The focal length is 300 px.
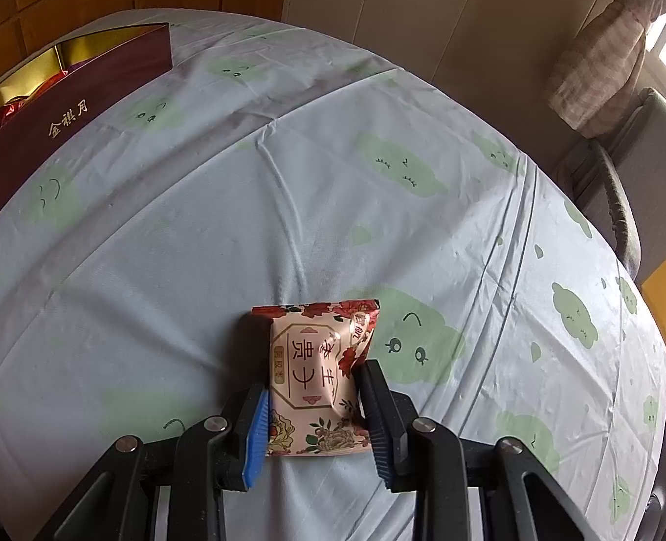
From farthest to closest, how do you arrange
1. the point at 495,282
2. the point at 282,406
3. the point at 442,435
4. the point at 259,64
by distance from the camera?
1. the point at 259,64
2. the point at 495,282
3. the point at 282,406
4. the point at 442,435

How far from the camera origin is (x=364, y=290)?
14.5cm

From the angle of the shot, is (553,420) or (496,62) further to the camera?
(496,62)

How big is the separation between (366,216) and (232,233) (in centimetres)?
7.4

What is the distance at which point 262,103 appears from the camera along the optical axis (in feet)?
0.67

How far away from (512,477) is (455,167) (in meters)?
0.22

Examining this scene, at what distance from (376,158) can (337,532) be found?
0.699 ft

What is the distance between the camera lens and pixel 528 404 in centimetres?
13.6

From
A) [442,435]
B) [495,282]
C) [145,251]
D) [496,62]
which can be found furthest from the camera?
[496,62]

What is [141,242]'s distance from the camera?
0.13 m

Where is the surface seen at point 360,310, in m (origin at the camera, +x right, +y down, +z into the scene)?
(0.011, 0.016, 0.118)

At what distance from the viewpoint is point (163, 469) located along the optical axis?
0.190 feet

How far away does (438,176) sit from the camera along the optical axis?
0.20m

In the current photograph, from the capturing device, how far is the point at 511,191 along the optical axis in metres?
0.23

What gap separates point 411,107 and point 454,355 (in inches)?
8.88

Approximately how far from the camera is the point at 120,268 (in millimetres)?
118

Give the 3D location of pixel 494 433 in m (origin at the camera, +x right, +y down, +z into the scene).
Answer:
(0.086, 0.083, 0.124)

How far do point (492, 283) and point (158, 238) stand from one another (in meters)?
0.19

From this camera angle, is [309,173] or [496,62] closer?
[309,173]

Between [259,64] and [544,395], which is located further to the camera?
[259,64]

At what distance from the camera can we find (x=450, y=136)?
0.788 ft

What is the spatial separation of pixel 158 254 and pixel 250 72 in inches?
8.01

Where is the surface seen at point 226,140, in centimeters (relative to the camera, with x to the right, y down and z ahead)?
(-6.8, -8.5, 17.3)
